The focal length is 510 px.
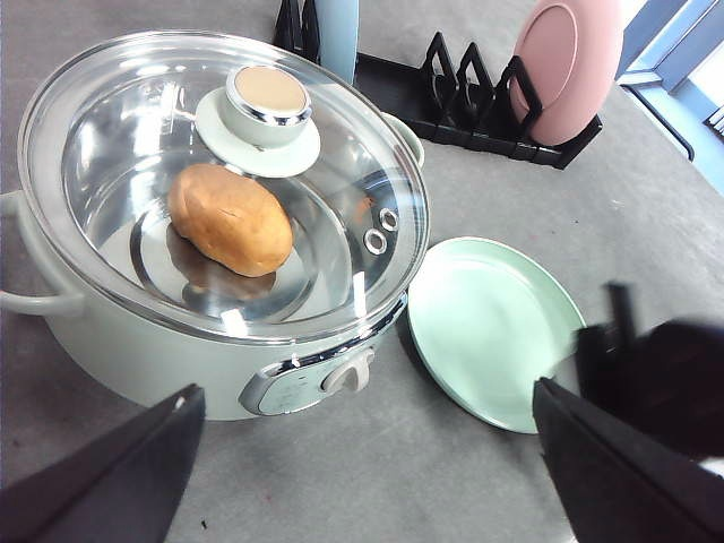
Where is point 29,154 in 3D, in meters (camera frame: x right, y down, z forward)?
(-0.180, -0.060, 0.268)

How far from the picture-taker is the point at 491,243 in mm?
552

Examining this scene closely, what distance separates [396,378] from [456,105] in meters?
0.381

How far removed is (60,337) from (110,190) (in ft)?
0.344

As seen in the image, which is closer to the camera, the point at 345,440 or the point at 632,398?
the point at 632,398

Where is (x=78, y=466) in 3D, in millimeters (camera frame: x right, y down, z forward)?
(-50, 33, 86)

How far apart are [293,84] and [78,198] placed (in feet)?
0.474

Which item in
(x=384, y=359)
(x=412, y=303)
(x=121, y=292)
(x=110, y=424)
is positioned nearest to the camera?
(x=121, y=292)

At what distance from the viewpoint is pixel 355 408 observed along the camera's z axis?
1.348 ft

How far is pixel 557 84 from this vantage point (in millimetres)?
613

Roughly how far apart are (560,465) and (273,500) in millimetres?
287

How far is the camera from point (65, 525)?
7.5 cm

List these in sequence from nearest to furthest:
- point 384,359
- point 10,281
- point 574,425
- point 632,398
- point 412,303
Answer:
point 574,425 → point 632,398 → point 10,281 → point 384,359 → point 412,303

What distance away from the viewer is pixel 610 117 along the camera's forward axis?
2.890 ft

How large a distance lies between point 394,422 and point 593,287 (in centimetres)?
32.7

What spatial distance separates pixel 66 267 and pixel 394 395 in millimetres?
267

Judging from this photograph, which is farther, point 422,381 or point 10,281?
point 422,381

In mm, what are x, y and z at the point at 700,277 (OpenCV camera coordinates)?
(445, 10, 709)

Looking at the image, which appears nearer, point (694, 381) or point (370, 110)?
point (694, 381)

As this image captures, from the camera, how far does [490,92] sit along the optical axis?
0.648 metres

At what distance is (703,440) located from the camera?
0.269 metres

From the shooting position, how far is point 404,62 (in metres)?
0.724

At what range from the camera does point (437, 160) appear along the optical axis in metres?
0.632
